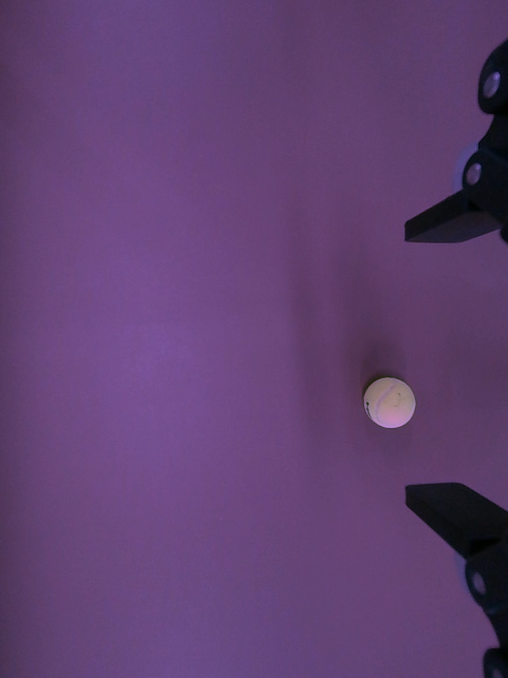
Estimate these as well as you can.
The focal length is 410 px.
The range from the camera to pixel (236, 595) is 58.2 cm.
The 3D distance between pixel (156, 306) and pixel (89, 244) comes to 12.4 cm.
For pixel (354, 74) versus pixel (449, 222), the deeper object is pixel (354, 74).
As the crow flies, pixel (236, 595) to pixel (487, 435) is 44.9 cm.
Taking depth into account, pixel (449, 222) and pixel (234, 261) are 48.2 cm apart.
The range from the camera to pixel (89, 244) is 56.0 cm.
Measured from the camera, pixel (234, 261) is 58.8 cm away.
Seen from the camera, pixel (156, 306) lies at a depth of 57.2 cm.
